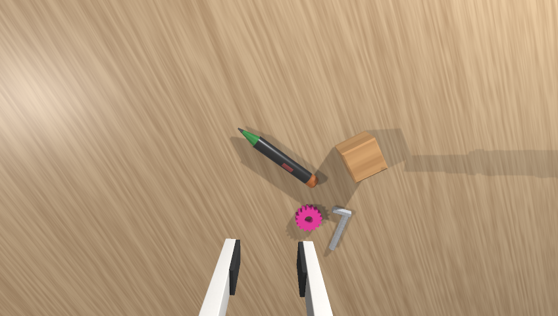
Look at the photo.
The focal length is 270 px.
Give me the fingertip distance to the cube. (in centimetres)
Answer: 11.9
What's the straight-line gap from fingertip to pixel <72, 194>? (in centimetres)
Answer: 22.7
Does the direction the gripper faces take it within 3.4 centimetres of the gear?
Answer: no
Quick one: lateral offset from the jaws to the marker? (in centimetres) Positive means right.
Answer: +0.8
